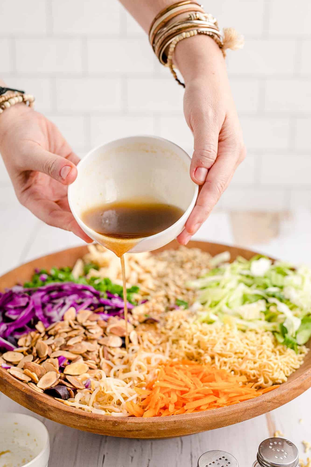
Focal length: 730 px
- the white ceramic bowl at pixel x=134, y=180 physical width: 11.3cm.
